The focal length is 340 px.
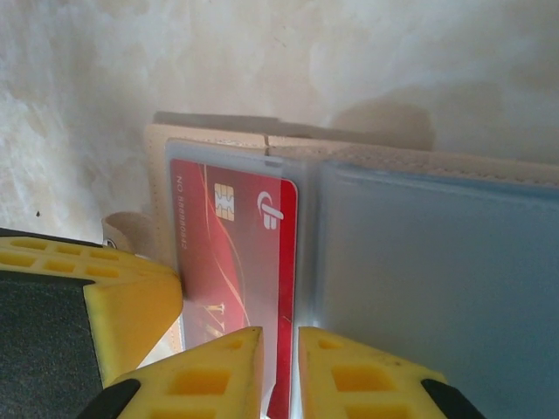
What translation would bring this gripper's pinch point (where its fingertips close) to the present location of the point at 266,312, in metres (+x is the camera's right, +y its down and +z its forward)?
(-0.005, -0.004, 0.013)

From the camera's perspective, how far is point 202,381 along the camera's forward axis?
0.071m

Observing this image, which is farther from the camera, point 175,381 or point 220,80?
point 220,80

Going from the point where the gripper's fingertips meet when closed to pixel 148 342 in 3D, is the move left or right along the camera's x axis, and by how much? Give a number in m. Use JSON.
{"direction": "left", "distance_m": 0.044}

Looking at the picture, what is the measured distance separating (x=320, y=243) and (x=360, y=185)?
0.060 feet

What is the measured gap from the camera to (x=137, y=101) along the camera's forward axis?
0.446 ft

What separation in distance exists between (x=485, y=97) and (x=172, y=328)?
15.1cm

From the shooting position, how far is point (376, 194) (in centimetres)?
7.8

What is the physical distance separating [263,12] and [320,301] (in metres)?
0.079

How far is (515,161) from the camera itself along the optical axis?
66 millimetres

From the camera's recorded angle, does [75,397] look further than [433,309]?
Yes

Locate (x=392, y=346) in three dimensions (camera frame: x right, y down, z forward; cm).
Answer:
(2.8, 3.3, 8.4)

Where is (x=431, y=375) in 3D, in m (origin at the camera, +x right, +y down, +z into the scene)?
(0.029, 0.031, 0.065)

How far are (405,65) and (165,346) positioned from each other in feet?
0.535

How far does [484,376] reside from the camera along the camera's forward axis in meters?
0.073

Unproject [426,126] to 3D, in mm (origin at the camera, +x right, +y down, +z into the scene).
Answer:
(32, -19, 74)

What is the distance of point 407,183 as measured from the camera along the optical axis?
0.244 ft

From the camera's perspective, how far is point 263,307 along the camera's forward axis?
0.107 metres

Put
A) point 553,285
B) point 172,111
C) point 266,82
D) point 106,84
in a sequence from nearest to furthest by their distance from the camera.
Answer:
point 553,285
point 266,82
point 172,111
point 106,84

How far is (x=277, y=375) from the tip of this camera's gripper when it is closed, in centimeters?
2.5

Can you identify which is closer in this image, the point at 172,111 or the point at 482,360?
the point at 482,360

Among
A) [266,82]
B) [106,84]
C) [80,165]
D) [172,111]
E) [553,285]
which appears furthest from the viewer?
[80,165]

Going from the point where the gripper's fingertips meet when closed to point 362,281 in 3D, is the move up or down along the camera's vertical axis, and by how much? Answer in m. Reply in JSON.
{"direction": "up", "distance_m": 0.019}

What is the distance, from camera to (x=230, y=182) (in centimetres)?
10.4

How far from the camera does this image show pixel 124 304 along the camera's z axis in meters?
0.104

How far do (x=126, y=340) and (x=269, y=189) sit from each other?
0.210 feet
